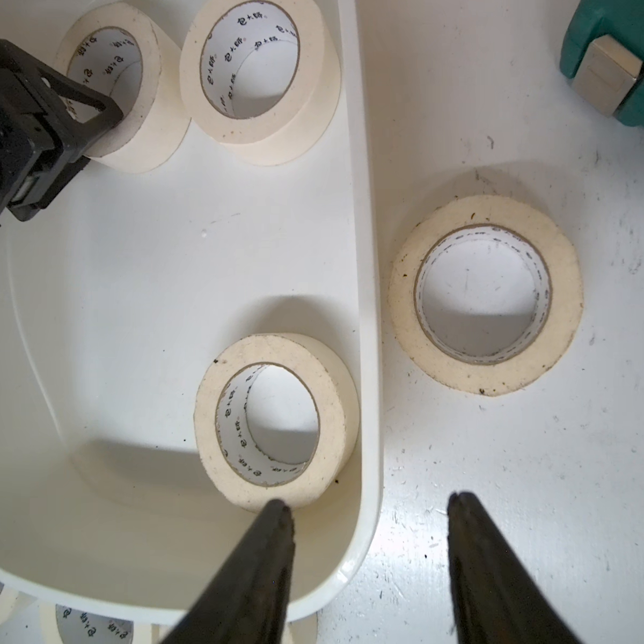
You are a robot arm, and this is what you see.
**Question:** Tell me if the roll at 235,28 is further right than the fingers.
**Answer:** no

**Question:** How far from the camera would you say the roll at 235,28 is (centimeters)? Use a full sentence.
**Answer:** The roll at 235,28 appears at a camera distance of 27.6 cm.

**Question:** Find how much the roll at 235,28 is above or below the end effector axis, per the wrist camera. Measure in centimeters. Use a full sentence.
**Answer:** The up/down move of the end effector in its own frame that lines it up with the roll at 235,28 is 14.9 cm up.

